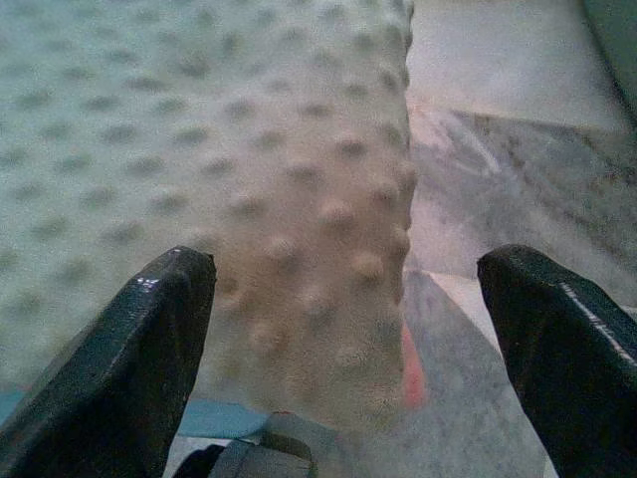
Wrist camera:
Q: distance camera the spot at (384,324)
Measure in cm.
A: 11.6 centimeters
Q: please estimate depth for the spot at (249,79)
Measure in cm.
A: 15.0 centimeters
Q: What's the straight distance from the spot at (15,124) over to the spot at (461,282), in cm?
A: 54.3 centimeters
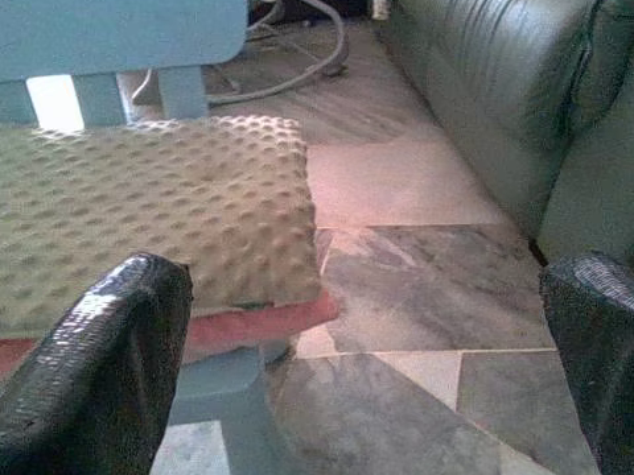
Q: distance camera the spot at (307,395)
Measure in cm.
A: 79.4 centimeters
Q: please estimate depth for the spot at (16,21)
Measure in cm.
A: 53.2 centimeters
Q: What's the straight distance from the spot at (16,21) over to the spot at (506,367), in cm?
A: 76.8 centimeters
